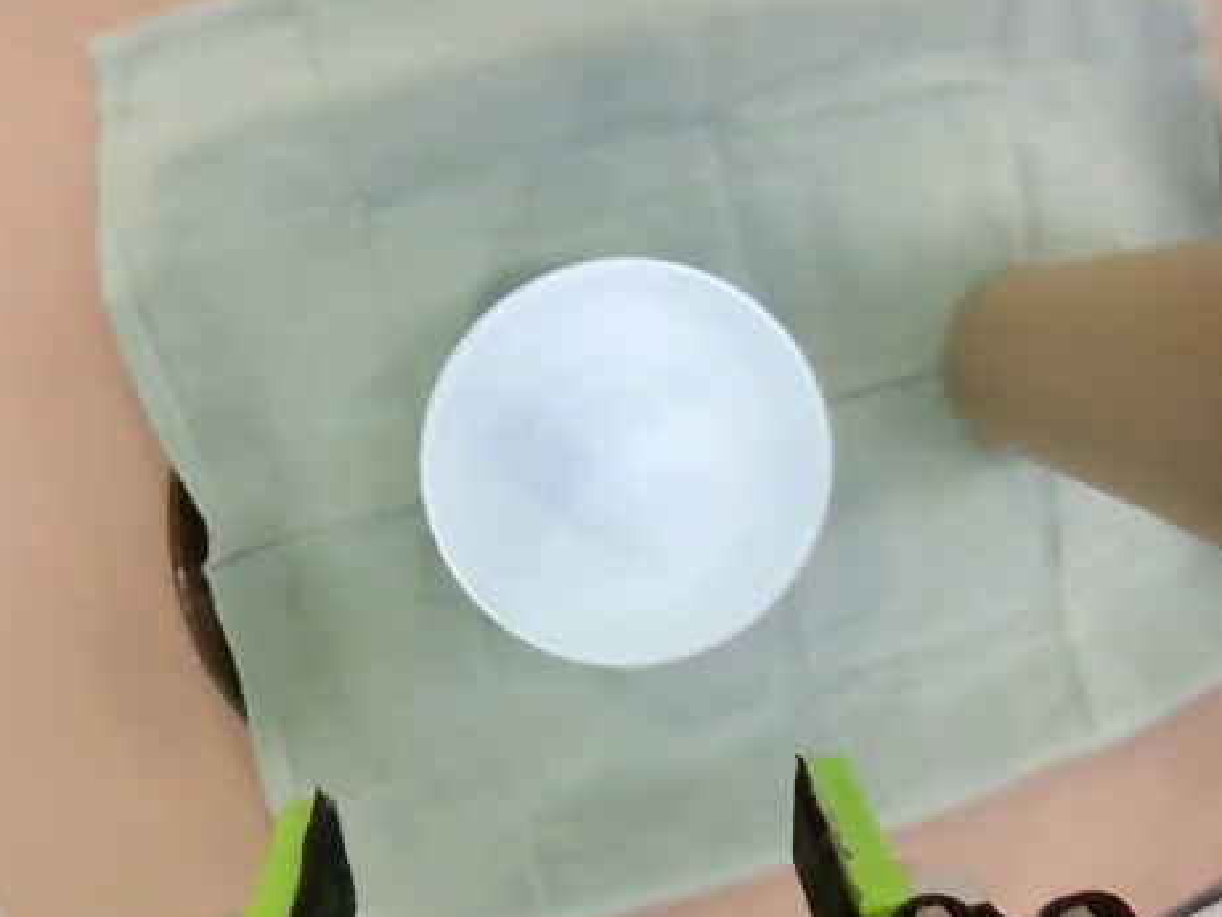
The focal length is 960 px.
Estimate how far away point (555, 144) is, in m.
0.292
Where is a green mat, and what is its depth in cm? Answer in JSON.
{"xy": [359, 99], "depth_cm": 27.7}
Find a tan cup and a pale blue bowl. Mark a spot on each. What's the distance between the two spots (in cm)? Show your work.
Tan cup: pixel (1178, 414), depth ≈ 18.0 cm
Pale blue bowl: pixel (626, 459), depth ≈ 28.4 cm
Gap in the image plane ≈ 11.5 cm
Depth gap = 28.4 - 18.0 = 10.4 cm
Total distance = √(gap in the image plane² + depth gap²) = √(11.5² + 10.4²) = 15.5 cm
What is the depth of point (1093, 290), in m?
0.229
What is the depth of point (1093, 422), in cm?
22.1
